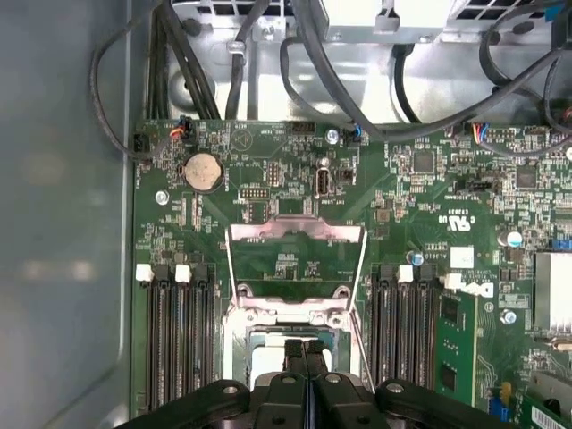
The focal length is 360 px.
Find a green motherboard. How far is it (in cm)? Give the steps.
Location: (453, 221)
Opposite edges: (133, 267), (554, 279)
Span in the image = sqrt((554 - 133)**2 + (279 - 267)**2) = 421 px
Real span ~ 21.9 cm
Depth = focal length * real span / span in the image = 360 * 21.9 / 421 = 18.7 cm
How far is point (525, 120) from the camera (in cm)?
20.7
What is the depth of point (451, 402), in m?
0.098
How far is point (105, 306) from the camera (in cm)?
17.4
